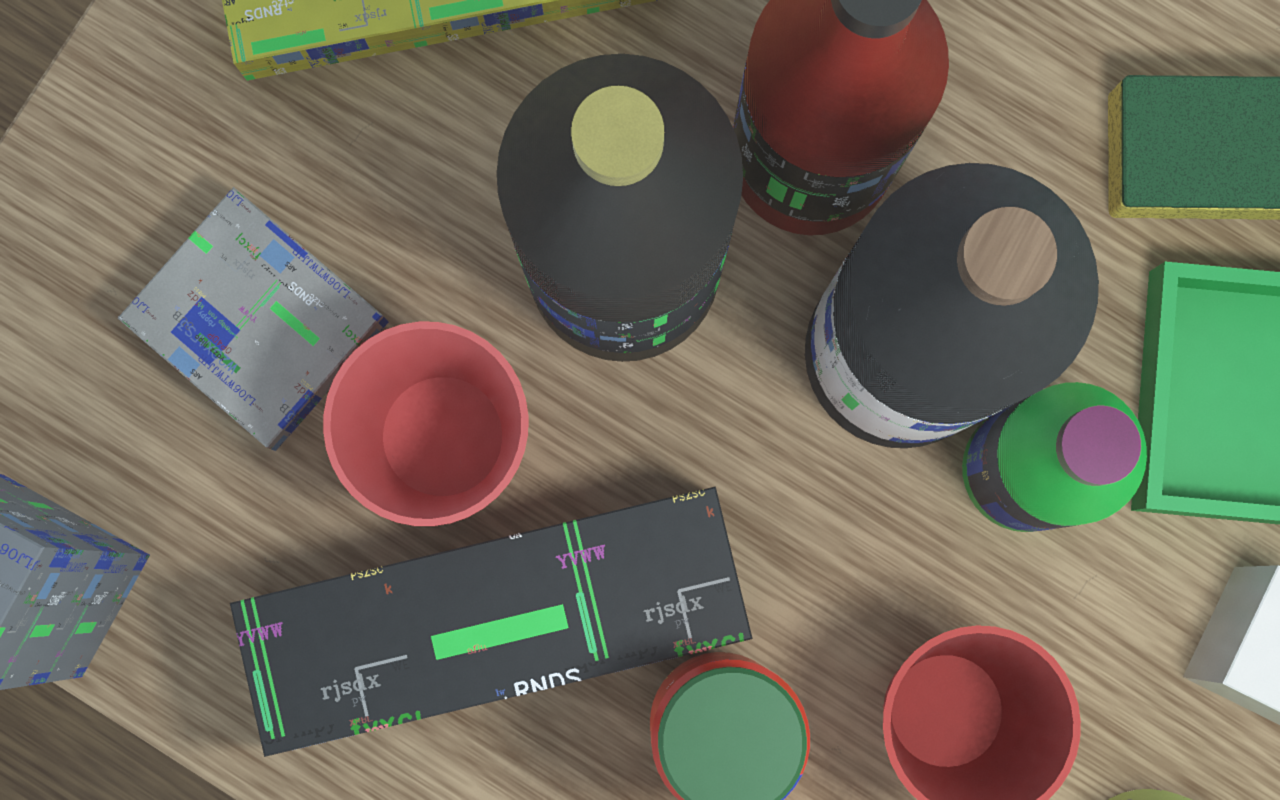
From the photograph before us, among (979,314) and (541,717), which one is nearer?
(979,314)

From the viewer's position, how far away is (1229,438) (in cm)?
104.8

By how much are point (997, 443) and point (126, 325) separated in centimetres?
38.6

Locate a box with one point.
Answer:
[252, 319]

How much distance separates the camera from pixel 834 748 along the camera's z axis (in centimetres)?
104.0

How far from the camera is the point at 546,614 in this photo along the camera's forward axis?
0.977 metres

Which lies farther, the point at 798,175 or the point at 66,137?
the point at 66,137

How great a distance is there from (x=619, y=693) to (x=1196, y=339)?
1.007 ft

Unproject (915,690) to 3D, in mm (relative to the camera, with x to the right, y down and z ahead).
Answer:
(123, 130, 1038)

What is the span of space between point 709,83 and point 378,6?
0.508 feet

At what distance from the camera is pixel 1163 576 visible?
1.046 m

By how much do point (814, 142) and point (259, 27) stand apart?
29.3 cm

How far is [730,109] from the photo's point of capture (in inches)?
41.88

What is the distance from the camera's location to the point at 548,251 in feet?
2.667

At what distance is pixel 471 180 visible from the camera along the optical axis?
1061mm

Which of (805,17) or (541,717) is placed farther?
(541,717)

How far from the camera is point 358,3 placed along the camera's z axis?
1.031 meters

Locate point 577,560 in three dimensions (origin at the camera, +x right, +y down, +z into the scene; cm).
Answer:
(-2.6, 6.8, 97.9)
